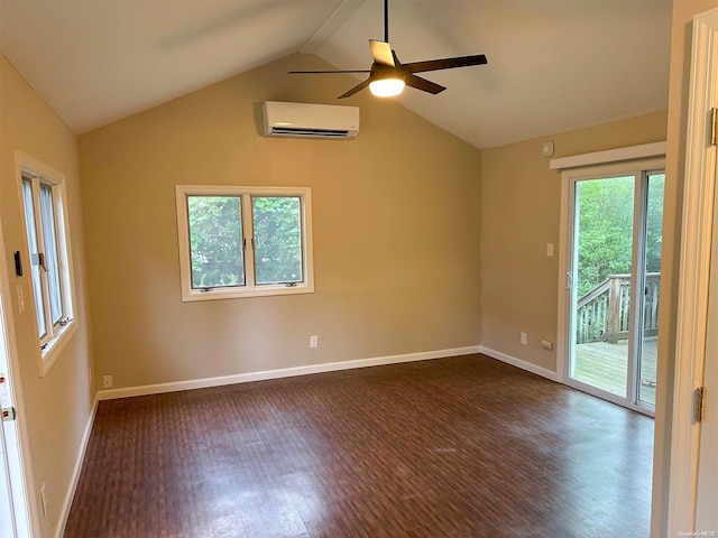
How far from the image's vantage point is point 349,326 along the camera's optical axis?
4.99 metres

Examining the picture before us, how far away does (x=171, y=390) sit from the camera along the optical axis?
436cm

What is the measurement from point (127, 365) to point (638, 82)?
4.81m

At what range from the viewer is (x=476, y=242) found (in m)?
5.47

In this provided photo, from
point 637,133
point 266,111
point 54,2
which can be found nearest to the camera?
point 54,2

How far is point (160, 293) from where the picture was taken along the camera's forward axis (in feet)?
14.0

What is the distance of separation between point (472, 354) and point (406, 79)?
368 cm

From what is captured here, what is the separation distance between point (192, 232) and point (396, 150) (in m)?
2.32

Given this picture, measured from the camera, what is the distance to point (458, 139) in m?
5.25

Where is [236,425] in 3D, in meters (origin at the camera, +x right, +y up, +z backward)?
(-0.98, -1.25, -3.63)

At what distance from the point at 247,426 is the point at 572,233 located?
3.36 metres

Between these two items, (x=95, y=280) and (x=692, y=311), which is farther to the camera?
(x=95, y=280)

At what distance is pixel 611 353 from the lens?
4.05 m

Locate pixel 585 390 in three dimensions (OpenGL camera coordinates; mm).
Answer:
(2092, -1126, -4199)

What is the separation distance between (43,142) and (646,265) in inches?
170

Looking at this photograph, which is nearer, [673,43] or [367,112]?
[673,43]

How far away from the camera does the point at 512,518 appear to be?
7.93 feet

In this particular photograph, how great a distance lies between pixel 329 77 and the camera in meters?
4.68

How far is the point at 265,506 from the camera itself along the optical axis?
8.44 ft

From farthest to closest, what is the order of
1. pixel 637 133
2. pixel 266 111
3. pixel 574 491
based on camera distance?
pixel 266 111, pixel 637 133, pixel 574 491

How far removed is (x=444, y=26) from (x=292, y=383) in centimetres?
345

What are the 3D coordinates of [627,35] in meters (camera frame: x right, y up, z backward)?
(1.69, 1.47, -2.85)

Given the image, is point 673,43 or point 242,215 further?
point 242,215
